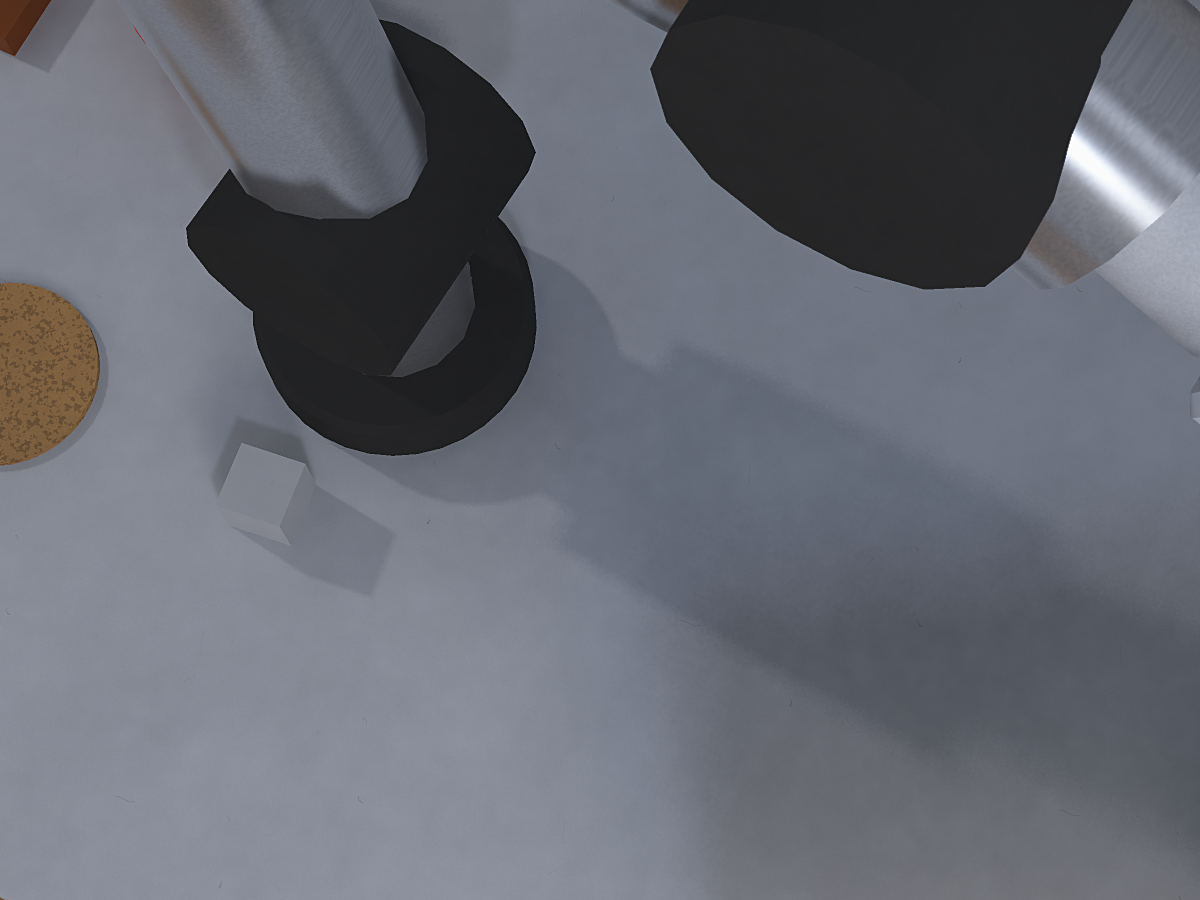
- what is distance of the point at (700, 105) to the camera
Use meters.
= 0.466
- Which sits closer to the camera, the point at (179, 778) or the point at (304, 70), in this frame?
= point at (304, 70)
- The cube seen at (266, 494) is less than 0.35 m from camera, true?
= no
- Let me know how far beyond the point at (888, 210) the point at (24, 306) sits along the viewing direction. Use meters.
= 0.456
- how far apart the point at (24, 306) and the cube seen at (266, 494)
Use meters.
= 0.169
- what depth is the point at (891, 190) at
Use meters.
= 0.451
